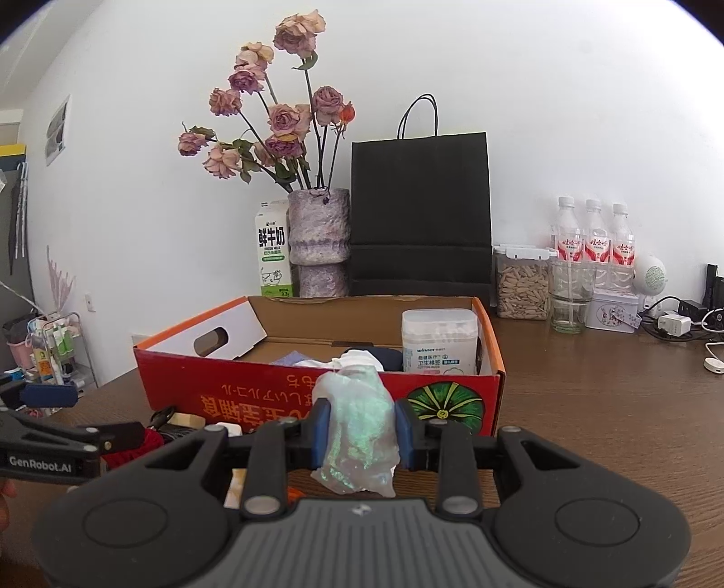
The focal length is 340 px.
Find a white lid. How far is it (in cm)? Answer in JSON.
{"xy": [446, 323], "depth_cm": 27.4}
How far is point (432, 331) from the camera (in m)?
0.28
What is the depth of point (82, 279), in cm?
117.6
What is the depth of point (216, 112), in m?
0.53
